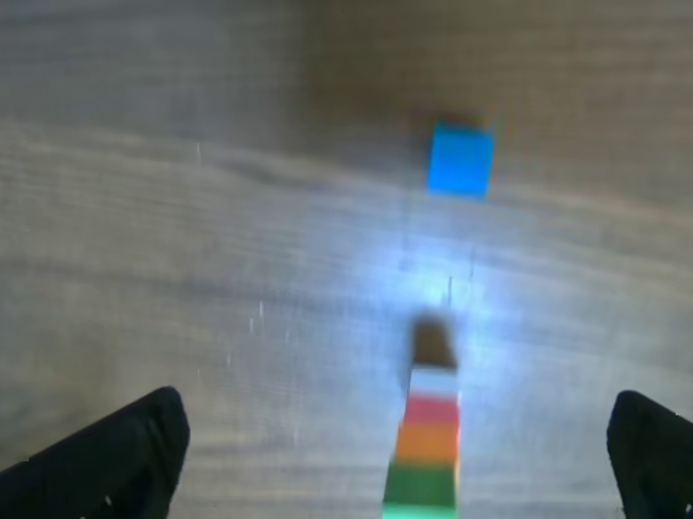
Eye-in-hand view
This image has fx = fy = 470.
What's the horizontal offset of the blue cube near x=459, y=160 from the tool tip in this view?
Options: right 2.5 cm | left 2.5 cm
right 2.5 cm
Relative to my fingertips, how far to the side is the green cube near x=423, y=488 (centimeters)?
Right 0.9 cm
Given the gripper's current pointing direction, how far ahead of the fingertips is the green cube near x=423, y=488?
Options: 4.6 cm | 7.4 cm
4.6 cm
How far forward until the jaws are level with the blue cube near x=459, y=160?
Options: 25.9 cm | 13.2 cm
13.2 cm
For alignment with the blue cube near x=459, y=160, how much vertical motion in the tool frame does the gripper need (centimeters)?
Up 1.6 cm
How far is the green cube near x=423, y=488 from the tool's pointing line, up or down, in the wrist camera image?
Options: up 8.8 cm | down 8.8 cm
down 8.8 cm
